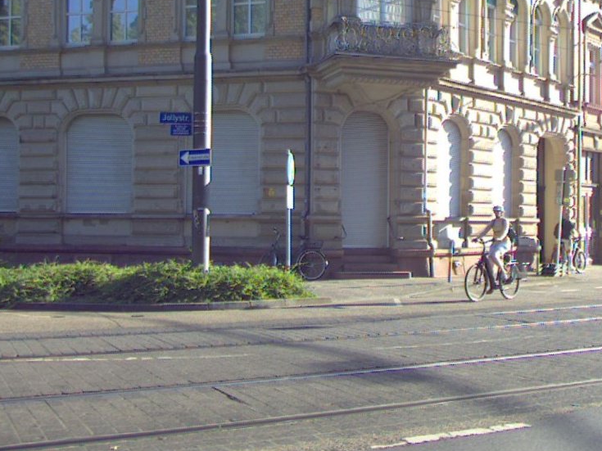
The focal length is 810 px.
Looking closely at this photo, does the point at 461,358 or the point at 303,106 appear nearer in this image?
the point at 461,358

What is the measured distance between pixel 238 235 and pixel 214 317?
7.87 metres

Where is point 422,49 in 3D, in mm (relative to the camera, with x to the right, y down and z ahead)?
(2906, -4073, 19397)

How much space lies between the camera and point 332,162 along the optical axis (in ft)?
65.1

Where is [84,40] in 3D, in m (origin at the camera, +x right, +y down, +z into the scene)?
(-5.71, -4.71, 21.03)

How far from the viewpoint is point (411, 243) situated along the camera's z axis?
2059cm

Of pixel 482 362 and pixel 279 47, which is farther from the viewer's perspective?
pixel 279 47

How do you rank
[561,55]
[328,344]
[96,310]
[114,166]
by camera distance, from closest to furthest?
[328,344]
[96,310]
[114,166]
[561,55]

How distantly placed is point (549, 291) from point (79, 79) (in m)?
12.7

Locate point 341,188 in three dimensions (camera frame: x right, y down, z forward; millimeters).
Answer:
(1017, -897, 20490)

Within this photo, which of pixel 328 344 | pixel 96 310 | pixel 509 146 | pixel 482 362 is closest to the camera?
pixel 482 362

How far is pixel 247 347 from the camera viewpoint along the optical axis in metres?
9.78

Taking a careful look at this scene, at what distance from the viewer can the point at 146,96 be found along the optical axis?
20759 mm

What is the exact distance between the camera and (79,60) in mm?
21278

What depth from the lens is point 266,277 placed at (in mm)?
15445

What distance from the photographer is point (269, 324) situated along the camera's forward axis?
1209 centimetres

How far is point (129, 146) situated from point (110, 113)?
113 cm

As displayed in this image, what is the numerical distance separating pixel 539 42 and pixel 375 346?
1902 centimetres

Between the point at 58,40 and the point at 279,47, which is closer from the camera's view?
the point at 279,47

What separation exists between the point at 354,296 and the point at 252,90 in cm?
621

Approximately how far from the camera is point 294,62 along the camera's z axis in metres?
19.9

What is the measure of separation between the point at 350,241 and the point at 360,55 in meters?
4.70

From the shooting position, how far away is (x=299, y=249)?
19.4 m
